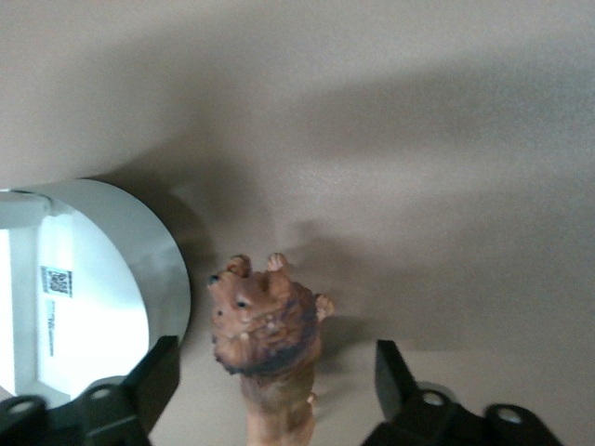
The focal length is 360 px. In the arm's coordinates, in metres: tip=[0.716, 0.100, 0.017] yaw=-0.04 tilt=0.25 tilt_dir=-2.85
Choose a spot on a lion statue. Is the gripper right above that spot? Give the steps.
Lion statue: pixel (267, 316)
Where the gripper would land: (277, 363)
Error right in the picture ≈ 0.014 m (measured parallel to the ground, though from here the point appears left of the landing spot)
Error up in the picture ≈ 0.046 m
Picture right, in the arm's axes = (cos(yaw), sin(yaw)) = (cos(-0.04), sin(-0.04)) = (0.999, -0.040)
Picture up, in the arm's axes = (-sin(yaw), cos(yaw)) = (0.040, 0.999)
Move = error right * picture right + error up * picture up = 0.014 * (0.999, -0.040) + 0.046 * (0.040, 0.999) = (0.016, 0.045) m
New position = tip + move = (0.716, 0.100) + (0.016, 0.045) = (0.732, 0.145) m
Distance to move = sqrt(0.016^2 + 0.045^2) = 0.048 m
Lined up (within 0.02 m)? 0.048 >= 0.02, so no
